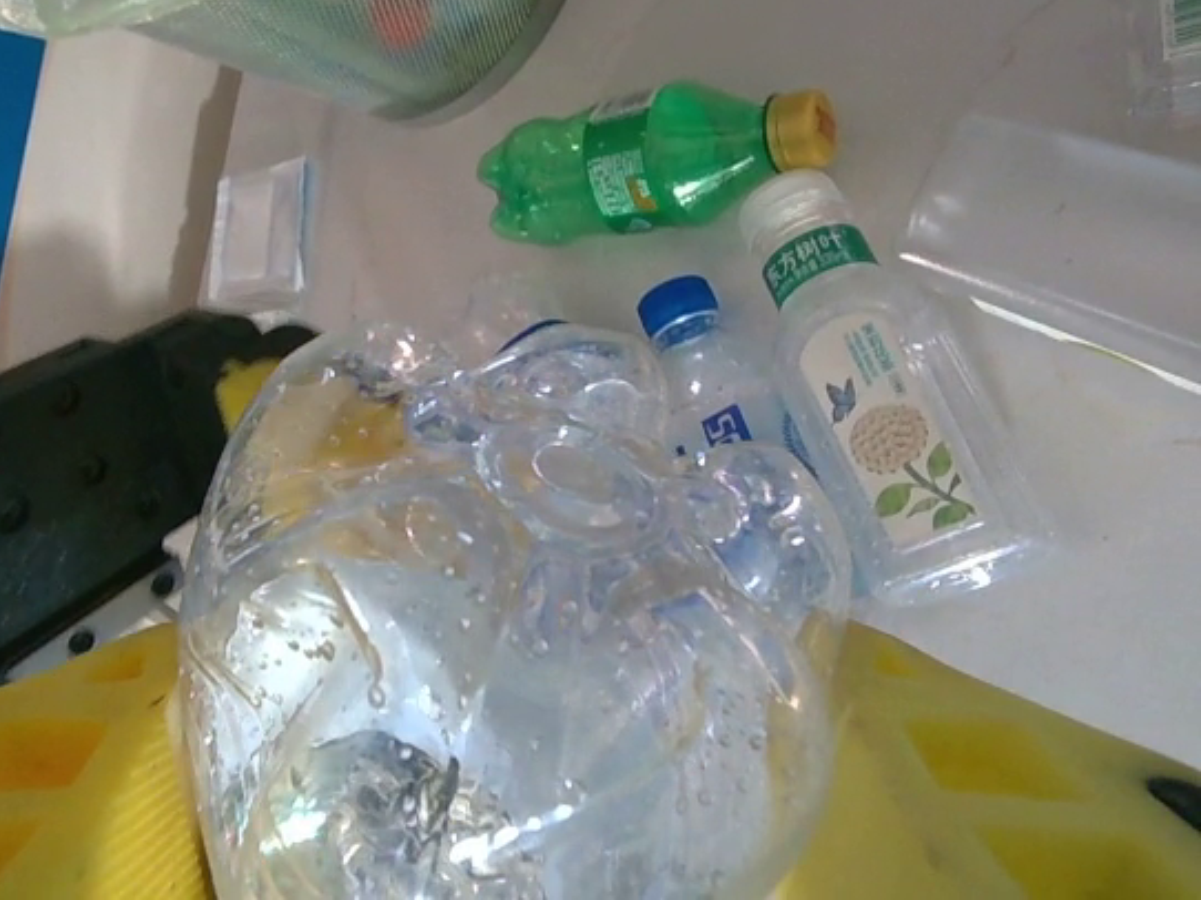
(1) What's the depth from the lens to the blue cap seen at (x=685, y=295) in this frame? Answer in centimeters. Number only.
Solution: 35.8
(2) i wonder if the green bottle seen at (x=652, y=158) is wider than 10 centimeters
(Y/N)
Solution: N
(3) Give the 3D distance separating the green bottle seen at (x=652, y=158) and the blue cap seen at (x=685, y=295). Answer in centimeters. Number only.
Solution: 5.7
